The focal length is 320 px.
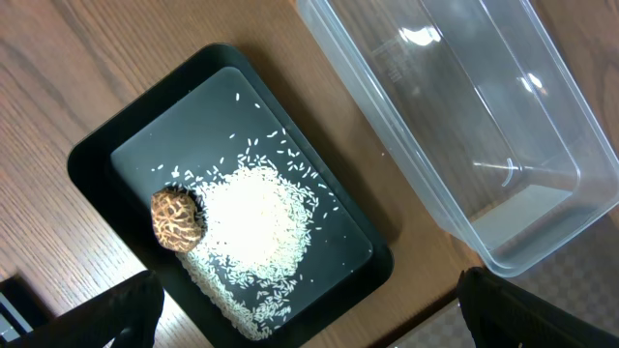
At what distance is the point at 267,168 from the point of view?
321mm

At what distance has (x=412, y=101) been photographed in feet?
1.08

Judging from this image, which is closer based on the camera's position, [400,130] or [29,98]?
[400,130]

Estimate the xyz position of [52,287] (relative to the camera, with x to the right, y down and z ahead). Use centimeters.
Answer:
(-26.5, 11.6, 31.7)

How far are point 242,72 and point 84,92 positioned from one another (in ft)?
0.52

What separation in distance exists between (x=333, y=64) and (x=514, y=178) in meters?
0.23

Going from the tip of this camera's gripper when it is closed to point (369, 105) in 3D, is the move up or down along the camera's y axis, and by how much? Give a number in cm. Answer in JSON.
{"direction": "up", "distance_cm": 9.5}

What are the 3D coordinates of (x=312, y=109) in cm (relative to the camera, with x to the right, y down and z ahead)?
(0.1, -6.7, 32.4)

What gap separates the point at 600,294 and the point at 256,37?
47.8 cm

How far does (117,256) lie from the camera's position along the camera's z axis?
12.58 inches

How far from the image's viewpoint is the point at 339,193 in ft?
1.07

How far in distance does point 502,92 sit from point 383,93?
5.97 inches

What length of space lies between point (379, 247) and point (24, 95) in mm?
384

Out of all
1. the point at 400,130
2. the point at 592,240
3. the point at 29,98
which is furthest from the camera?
the point at 592,240

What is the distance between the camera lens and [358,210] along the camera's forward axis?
32.1 centimetres

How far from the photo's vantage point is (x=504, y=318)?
0.248ft

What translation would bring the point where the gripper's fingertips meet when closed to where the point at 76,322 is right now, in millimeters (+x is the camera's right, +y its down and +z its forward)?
(-47, -4, -32)

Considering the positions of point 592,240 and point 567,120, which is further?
point 592,240

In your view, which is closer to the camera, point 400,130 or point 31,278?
point 400,130

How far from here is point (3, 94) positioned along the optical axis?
30.2cm

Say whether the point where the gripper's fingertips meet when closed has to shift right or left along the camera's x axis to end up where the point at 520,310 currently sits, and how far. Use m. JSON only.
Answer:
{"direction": "right", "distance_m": 0.048}

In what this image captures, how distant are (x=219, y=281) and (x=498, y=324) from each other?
297mm

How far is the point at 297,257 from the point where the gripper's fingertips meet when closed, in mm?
242

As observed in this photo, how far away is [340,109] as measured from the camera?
0.33 m

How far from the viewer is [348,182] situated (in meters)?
0.33

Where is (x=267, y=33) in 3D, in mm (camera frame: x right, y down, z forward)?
(-45, -142, 315)

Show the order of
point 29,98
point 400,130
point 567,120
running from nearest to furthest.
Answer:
point 400,130 < point 567,120 < point 29,98
